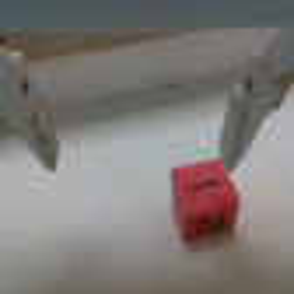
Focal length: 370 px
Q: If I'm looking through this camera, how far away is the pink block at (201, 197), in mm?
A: Approx. 217 mm
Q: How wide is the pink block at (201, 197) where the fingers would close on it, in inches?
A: Approx. 1.5 in
